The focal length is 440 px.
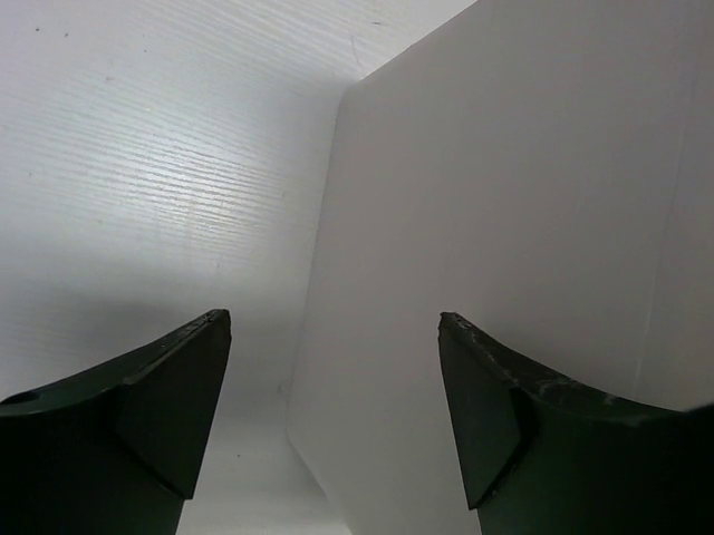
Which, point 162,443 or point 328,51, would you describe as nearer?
point 162,443

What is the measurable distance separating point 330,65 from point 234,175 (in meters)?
0.103

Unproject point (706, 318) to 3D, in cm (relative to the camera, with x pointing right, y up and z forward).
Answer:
(7.4, -1.0, 8.9)

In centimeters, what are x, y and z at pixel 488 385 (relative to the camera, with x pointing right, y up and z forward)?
(3.0, -2.5, 9.5)

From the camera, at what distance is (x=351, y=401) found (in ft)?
0.714

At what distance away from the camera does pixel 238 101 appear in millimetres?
279

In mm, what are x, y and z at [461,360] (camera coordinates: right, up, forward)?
(31, -24, 119)

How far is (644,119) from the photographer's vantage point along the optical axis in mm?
106

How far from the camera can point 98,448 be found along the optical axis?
0.242 ft

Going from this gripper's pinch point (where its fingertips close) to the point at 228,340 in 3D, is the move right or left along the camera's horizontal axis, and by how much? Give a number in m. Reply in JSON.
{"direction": "left", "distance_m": 0.035}

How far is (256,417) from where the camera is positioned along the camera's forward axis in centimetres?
30.2

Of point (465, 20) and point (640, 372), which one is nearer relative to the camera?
point (640, 372)

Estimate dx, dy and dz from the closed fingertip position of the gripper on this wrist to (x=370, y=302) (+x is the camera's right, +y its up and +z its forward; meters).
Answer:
(0.016, 0.002, 0.064)

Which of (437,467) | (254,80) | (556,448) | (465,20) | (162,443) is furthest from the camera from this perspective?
(254,80)

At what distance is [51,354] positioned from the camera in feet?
0.816

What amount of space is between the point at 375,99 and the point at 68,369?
23.6 centimetres

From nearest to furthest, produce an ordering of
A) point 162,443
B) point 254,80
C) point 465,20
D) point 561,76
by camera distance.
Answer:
point 162,443
point 561,76
point 465,20
point 254,80

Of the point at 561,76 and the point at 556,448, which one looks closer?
the point at 556,448

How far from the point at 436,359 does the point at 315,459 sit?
130 millimetres

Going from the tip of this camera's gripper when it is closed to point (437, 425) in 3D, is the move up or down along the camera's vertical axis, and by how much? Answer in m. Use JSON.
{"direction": "down", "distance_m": 0.038}

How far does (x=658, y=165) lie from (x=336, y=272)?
18.1 cm

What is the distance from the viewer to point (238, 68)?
27.7 cm

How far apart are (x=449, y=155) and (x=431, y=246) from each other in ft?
0.123

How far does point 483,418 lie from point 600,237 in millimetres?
56

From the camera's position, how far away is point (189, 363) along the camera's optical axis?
11.3 cm

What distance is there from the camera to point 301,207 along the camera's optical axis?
302 mm

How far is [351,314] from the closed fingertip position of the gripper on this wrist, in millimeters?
82
